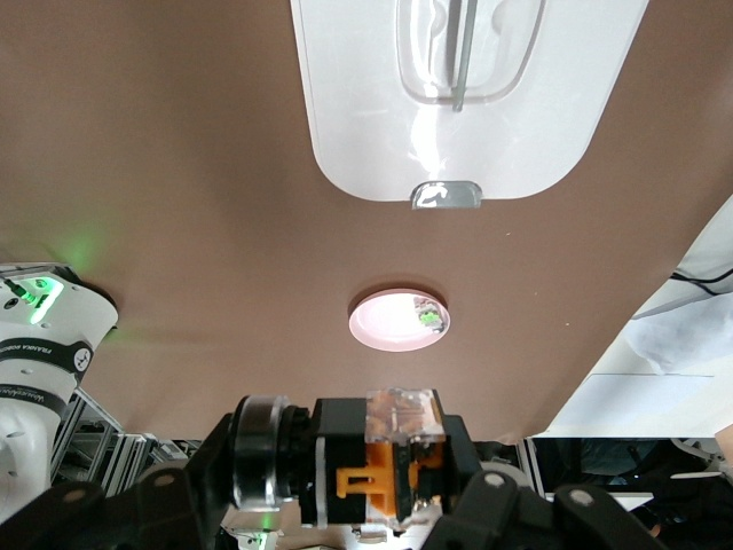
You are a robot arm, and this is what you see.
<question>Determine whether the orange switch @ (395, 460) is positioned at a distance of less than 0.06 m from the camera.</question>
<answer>No</answer>
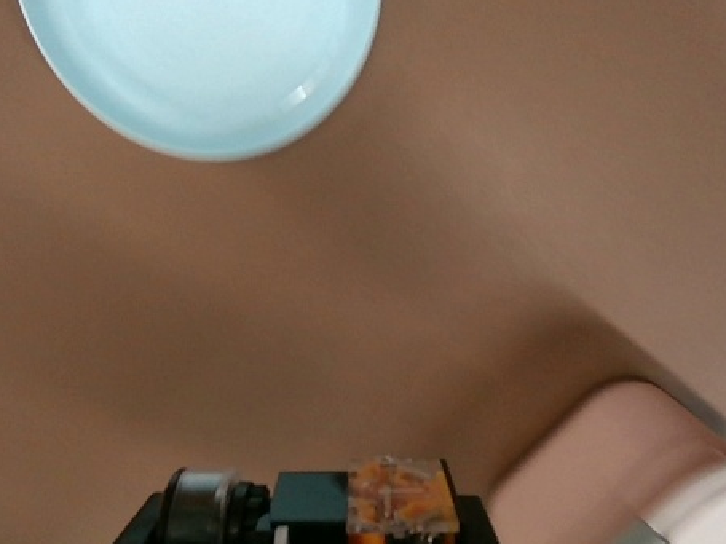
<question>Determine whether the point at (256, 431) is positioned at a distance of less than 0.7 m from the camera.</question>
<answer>Yes</answer>
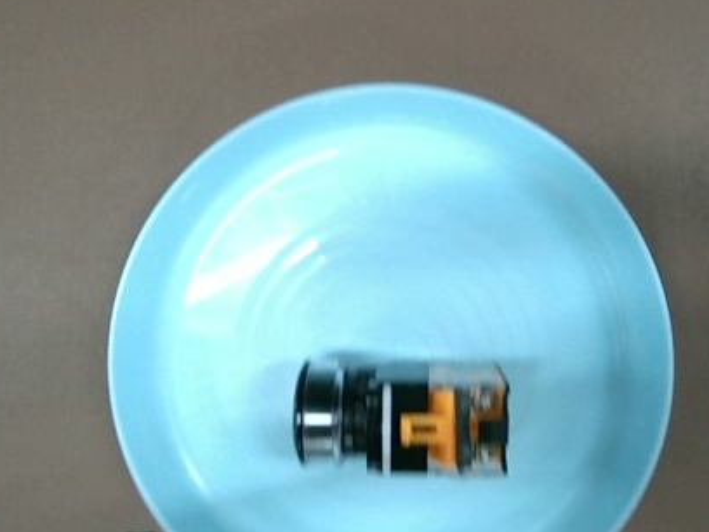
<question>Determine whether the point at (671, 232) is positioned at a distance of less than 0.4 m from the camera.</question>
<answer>Yes</answer>
